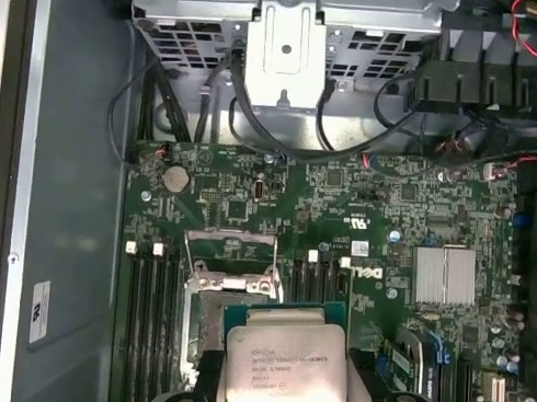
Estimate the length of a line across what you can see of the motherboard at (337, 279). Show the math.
Real size ~ 30.4 cm
Edges: (118, 276), (514, 282)
Apparent size = sqrt((514 - 118)**2 + (282 - 276)**2) = 396 px
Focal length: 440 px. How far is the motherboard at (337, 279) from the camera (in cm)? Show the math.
Distance = focal length * real size / apparent size = 440 * 30.4 / 396 = 33.8 cm
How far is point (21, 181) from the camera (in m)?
0.19
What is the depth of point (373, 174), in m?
0.34
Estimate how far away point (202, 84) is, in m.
0.36
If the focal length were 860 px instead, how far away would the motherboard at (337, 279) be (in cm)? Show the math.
Distance = focal length * real size / apparent size = 860 * 30.4 / 396 = 66.0 cm
